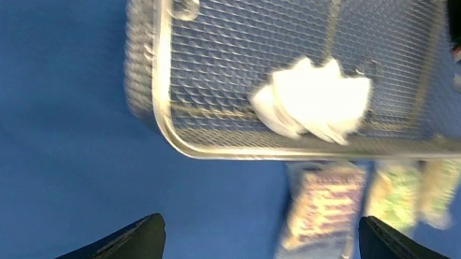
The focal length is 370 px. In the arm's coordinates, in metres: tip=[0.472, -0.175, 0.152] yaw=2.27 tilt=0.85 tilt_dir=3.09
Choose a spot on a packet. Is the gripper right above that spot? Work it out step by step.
Packet: at (327, 192)
Where the gripper would land: (151, 158)
Offset right in the image: about 0.145 m
Offset up in the image: about -0.046 m
Image right, in the arm's axes = (cos(yaw), sin(yaw)) = (cos(2.27), sin(2.27)) = (-0.644, 0.765)
Image up, in the arm's axes = (-sin(yaw), cos(yaw)) = (-0.765, -0.644)
Move = offset right * image right + offset up * image up = 0.145 * (-0.644, 0.765) + (-0.046) * (-0.765, -0.644) = (-0.058, 0.141) m
Goal = tip + move = (0.472, -0.175) + (-0.058, 0.141) = (0.414, -0.034) m
Length of the move = sqrt((-0.058)^2 + 0.141^2) = 0.152 m
Lined up (within 0.02 m)? 0.152 >= 0.02, so no
